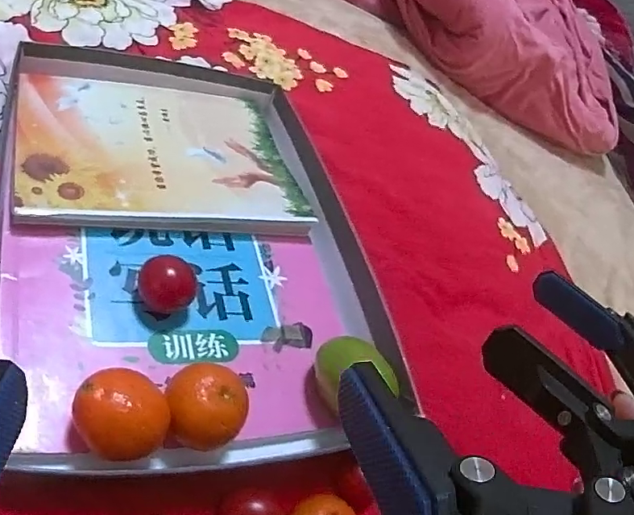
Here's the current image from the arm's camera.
Which object, the spot at pixel <263, 514> or the spot at pixel <520, 97>, has more distance to the camera?
The spot at pixel <520, 97>

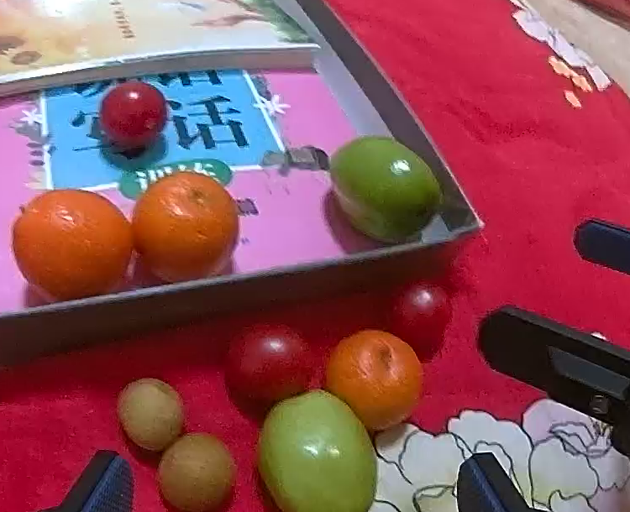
Which object, the spot at pixel <106, 97> or the spot at pixel <255, 150>, has more distance to the camera?
The spot at pixel <255, 150>

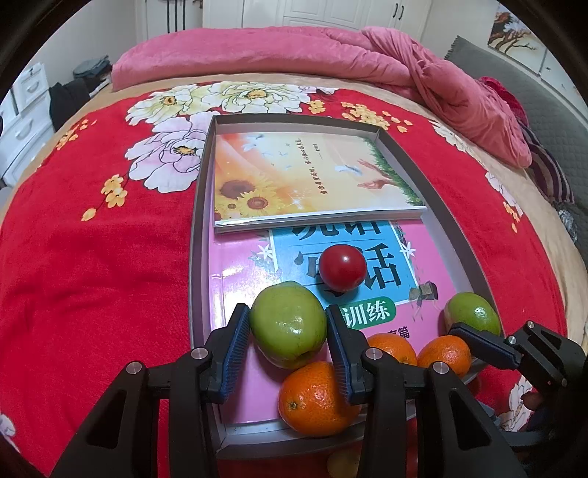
Which object, the spot at pixel <244, 244> or the spot at pixel <135, 106>, has more distance to the camera?
The spot at pixel <135, 106>

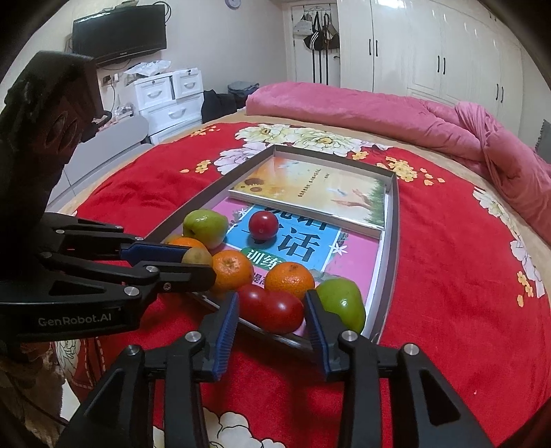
Which object, the spot at pixel <292, 180> or the spot at pixel <194, 342>, has more distance to the camera?
The spot at pixel <292, 180>

